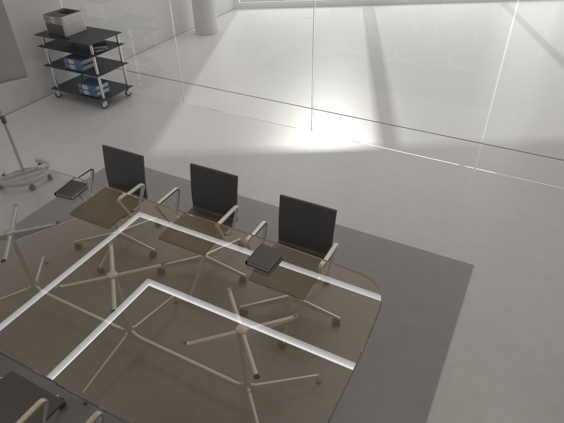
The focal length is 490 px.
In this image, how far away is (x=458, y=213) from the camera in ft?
14.8

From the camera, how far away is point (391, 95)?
16.7 feet

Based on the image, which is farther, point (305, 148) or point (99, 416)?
point (305, 148)

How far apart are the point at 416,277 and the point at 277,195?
1590 millimetres

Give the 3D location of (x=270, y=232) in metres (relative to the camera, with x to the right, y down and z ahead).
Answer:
(-0.10, 0.19, 4.31)

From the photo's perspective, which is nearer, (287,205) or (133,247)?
(133,247)

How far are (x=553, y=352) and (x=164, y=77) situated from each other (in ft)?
17.6

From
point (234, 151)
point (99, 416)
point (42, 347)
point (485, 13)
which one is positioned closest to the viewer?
point (99, 416)

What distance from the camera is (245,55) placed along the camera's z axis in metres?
5.68

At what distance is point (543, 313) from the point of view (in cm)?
354

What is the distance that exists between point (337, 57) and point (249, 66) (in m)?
1.13

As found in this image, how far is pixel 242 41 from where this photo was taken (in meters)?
5.59

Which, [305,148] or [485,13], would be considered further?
[305,148]

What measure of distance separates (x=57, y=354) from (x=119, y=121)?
13.8 feet

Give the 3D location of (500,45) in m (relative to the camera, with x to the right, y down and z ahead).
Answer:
(1.95, -1.48, 4.36)

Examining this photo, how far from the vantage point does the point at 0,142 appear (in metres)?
5.75

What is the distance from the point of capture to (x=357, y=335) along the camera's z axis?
2.50 m

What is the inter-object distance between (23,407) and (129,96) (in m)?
5.02

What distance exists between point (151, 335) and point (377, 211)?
263 centimetres

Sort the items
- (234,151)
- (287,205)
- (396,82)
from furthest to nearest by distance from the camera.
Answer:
(234,151), (396,82), (287,205)

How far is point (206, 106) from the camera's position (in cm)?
638

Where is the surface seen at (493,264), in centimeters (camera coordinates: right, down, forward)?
(171, 43, 395)

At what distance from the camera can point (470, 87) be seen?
4.68m
